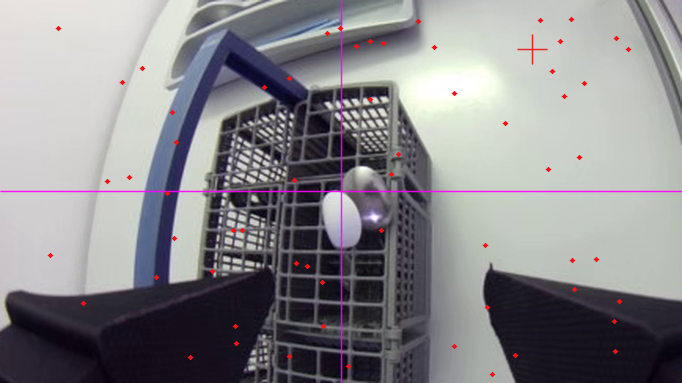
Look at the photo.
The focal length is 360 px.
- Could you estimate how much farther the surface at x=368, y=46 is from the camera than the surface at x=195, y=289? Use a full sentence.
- Seen from the camera, the surface at x=368, y=46 lies further off than the surface at x=195, y=289 by about 0.318 meters.
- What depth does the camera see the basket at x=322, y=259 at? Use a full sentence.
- The depth of the basket at x=322, y=259 is 0.212 meters.
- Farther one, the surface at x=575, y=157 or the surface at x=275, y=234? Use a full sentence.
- Comparing the surface at x=575, y=157 with the surface at x=275, y=234, the object at greater depth is the surface at x=575, y=157.
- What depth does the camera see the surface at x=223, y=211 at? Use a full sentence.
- The surface at x=223, y=211 appears at a camera distance of 0.246 meters.
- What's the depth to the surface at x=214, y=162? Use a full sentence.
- In this image, the depth of the surface at x=214, y=162 is roughly 0.265 meters.
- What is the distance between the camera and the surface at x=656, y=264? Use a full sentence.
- The camera sees the surface at x=656, y=264 at a depth of 0.203 meters.
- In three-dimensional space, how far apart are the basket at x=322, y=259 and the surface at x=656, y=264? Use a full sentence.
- A straight line from the basket at x=322, y=259 to the surface at x=656, y=264 would be 0.269 meters long.
